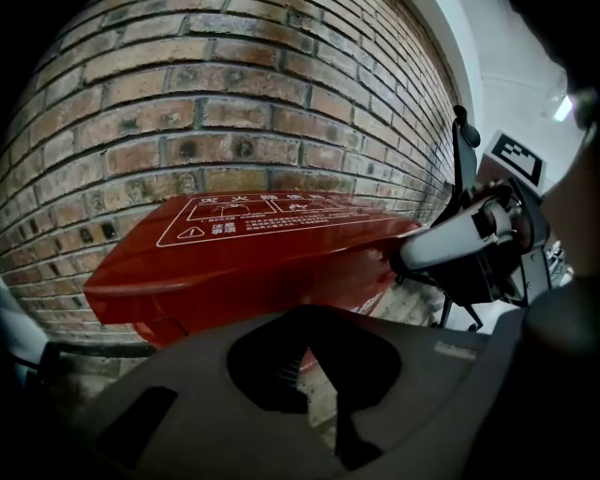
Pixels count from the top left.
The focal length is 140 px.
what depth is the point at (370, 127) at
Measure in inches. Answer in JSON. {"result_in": 12.0}
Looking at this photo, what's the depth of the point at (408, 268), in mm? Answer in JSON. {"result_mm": 104}
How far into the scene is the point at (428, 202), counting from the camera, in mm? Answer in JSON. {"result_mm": 821}
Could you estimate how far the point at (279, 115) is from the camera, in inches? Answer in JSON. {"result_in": 8.1}
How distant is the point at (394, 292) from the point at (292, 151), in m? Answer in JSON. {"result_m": 0.944}
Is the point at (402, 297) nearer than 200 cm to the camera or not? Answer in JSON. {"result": true}
